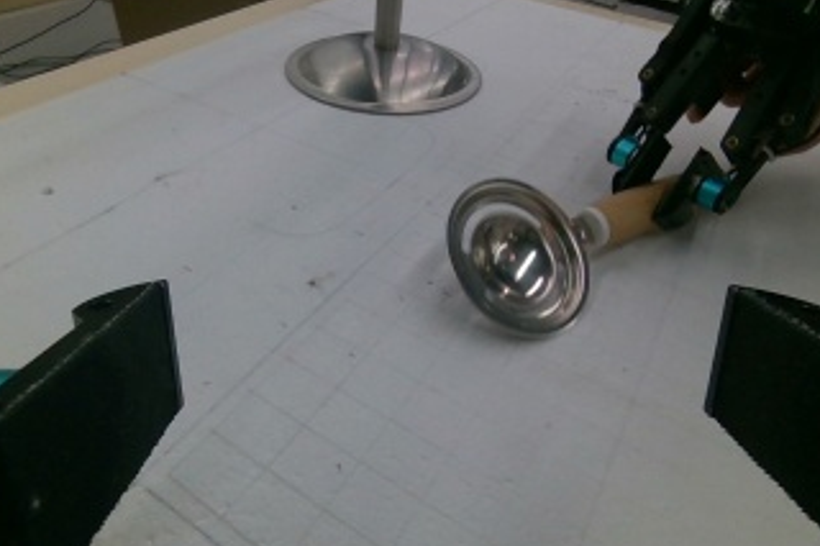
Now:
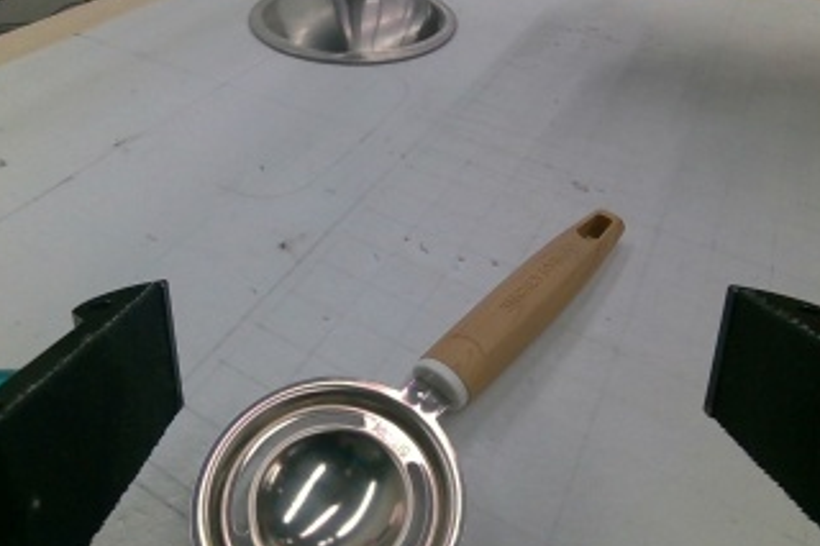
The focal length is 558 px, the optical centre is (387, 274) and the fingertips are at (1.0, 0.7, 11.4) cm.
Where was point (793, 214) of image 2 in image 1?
[805, 276]
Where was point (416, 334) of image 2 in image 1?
[438, 375]
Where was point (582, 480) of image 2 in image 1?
[598, 527]
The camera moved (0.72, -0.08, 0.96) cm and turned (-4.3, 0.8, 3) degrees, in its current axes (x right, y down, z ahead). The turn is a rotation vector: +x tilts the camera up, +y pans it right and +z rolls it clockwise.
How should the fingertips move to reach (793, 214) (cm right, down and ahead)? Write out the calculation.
In image 1: (805, 276)
Lens distortion: small
Corrected for the turn = (805, 276) rotated by (4.3, -0.8, -3) degrees = (793, 213)
Parallax in y = 213 - 214 = -1 px, too small to triangulate
Depth by eye ~ 26.6 cm
Right of the camera ~ 19.6 cm
Down from the camera ~ -2.9 cm
From the fingertips = (right, down, depth) - fingertips = (19.6, -2.9, 26.6) - (1.0, 0.7, 11.4) = (18.6, -3.6, 15.2) cm
Between the fingers? no
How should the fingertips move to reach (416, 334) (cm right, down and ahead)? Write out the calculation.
In image 1: (438, 375)
Lens distortion: small
Corrected for the turn = (438, 375) rotated by (4.3, -0.8, -3) degrees = (434, 330)
Parallax in x = 434 - 416 = 18 px
Pixels from centre = 434 - 387 = 47 px
Depth = (focal length * move right - pixels from centre * move ahead) / parallax = (558 * 0.72 - 47 * 0.96) / 18 = (401.76 - 45.12) / 18 = 356.64 / 18 = 19.8 cm
Right of the camera = (x - centre x) * depth / focal length = (416 - 387) * 19.8 / 558 = 1.0 cm
Down from the camera = (y - centre y) * depth / focal length = (334 - 274) * 19.8 / 558 = 2.1 cm
From the fingertips = (right, down, depth) - fingertips = (1.0, 2.1, 19.8) - (1.0, 0.7, 11.4) = (0.0, 1.4, 8.4) cm
Between the fingers? no
